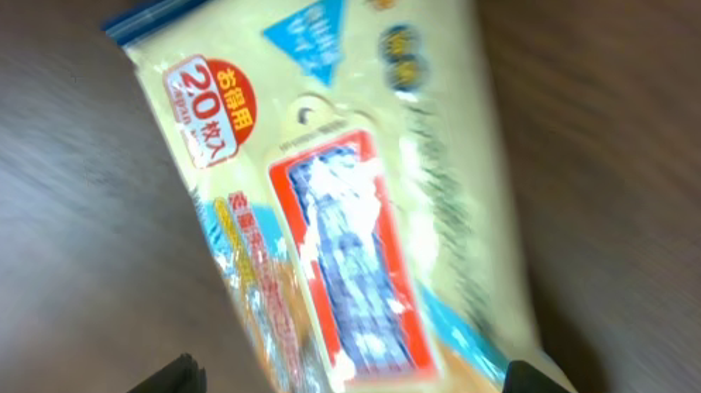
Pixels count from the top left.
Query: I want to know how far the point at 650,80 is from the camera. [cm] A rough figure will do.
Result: 15 centimetres
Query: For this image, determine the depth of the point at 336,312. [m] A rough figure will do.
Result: 0.16 metres
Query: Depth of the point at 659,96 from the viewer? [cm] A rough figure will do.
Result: 15 centimetres
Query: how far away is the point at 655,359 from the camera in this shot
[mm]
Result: 170 millimetres
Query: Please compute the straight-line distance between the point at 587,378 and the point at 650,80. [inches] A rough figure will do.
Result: 4 inches
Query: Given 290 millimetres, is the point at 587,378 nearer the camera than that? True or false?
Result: true
